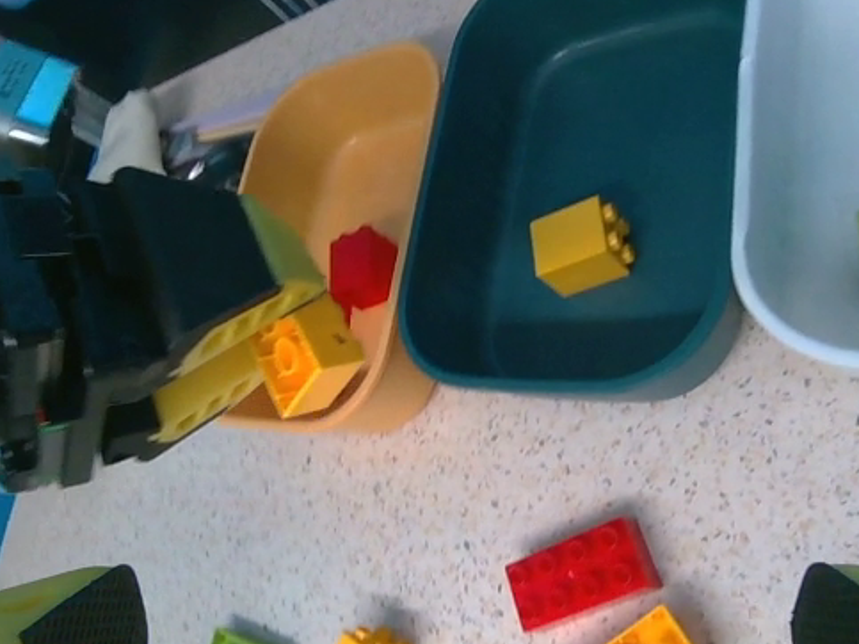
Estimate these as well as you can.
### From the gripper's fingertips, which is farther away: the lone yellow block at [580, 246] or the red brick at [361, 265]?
The red brick

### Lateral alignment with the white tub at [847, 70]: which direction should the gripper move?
Right

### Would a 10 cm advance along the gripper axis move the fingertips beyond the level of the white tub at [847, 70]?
No

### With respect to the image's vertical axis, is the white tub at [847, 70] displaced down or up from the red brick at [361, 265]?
Up

